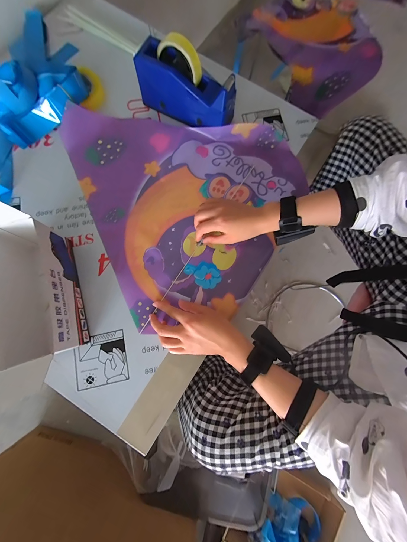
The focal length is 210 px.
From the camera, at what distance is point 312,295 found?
87.5cm

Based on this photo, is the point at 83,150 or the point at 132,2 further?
the point at 132,2

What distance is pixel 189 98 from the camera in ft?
1.391

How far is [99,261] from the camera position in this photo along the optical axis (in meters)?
0.415

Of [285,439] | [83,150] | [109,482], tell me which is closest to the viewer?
[285,439]

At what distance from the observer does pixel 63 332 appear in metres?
0.310

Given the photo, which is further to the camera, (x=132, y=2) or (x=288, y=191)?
(x=132, y=2)

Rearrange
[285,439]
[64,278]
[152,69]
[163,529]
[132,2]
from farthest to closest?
[132,2]
[163,529]
[152,69]
[64,278]
[285,439]

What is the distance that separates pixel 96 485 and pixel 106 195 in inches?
29.91

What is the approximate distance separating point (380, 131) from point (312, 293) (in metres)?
0.603

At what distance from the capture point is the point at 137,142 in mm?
472

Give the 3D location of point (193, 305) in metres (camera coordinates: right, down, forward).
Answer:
(-0.018, 0.065, 0.384)

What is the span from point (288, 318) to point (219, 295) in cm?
57.9

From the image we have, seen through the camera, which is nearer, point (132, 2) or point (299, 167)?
point (299, 167)

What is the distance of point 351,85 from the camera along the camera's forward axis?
0.631 m

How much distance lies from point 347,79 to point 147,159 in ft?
2.166

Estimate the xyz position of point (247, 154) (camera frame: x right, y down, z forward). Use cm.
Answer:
(10.2, -26.8, 47.2)

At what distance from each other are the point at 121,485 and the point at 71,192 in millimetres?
794

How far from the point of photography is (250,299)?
0.865 meters

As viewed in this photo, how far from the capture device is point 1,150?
1.465ft

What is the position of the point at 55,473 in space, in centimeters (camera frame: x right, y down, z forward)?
(-40.3, 55.3, 56.2)

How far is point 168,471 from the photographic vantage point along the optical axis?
63.8 centimetres

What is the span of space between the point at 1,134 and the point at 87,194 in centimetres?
22.8
